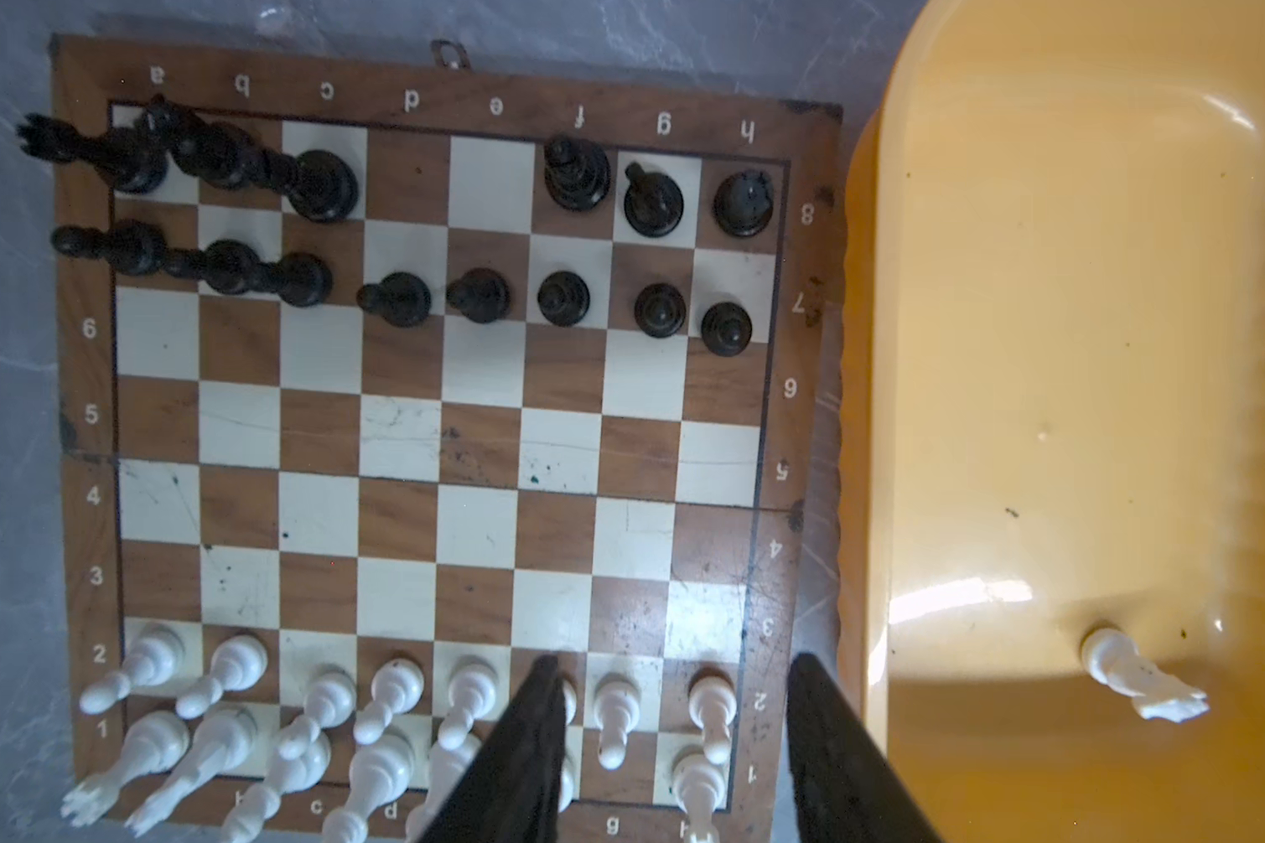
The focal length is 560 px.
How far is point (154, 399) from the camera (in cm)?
17.9
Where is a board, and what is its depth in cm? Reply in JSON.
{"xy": [432, 431], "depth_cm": 18.0}
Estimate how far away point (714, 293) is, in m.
0.176
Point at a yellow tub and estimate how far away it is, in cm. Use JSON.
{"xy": [1114, 222], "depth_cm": 18.7}
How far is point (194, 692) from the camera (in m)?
0.166
